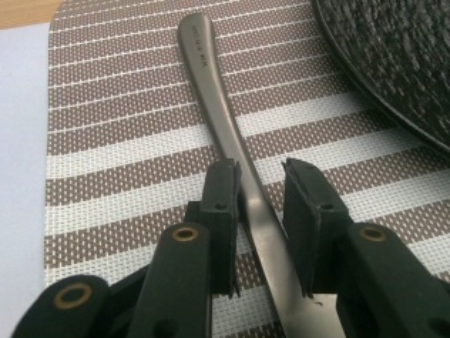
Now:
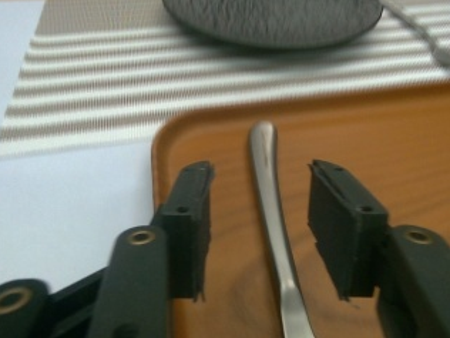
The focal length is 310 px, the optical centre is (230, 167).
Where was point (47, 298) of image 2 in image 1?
on the gripper
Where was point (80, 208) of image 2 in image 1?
out of view
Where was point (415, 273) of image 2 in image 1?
on the gripper
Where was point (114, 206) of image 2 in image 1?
out of view
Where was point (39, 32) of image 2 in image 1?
[55, 137]
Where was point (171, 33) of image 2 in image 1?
[346, 119]
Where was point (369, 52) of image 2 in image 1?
out of view
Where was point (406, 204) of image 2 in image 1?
out of view
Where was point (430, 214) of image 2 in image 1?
out of view
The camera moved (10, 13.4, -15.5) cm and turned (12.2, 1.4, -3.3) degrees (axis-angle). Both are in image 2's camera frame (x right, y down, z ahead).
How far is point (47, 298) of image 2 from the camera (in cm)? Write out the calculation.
Match in image 1: it moves with the camera, so can't triangulate
Estimated depth ≈ 5.6 cm
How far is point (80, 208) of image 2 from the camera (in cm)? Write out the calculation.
Match in image 1: out of view, so can't triangulate
Estimated depth ≈ 16.2 cm
